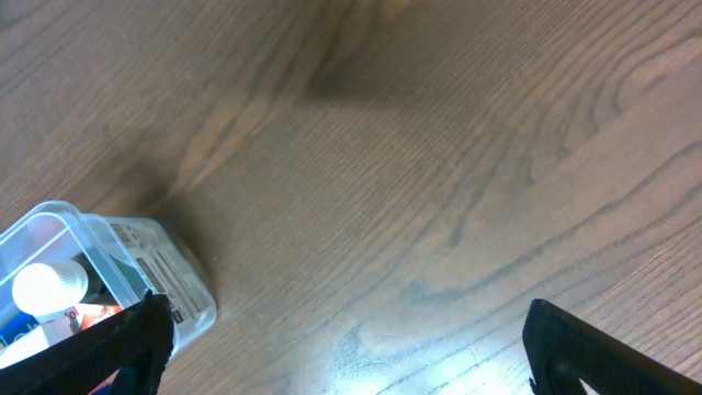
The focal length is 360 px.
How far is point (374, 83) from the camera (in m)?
0.293
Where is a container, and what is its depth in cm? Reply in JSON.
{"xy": [127, 247], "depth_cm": 24.5}
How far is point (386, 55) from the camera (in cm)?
29.2
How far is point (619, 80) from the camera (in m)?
0.271
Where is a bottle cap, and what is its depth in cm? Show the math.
Position in the image: (49, 285)
Opposite edges: (48, 264), (52, 312)
Apparent span = √((52 - 48)² + (312 - 264)²) = 48 px
True span ≈ 2.7 cm
Distance from the camera = focal length × true span / apparent span = 360 × 2.7 / 48 = 20.3 cm
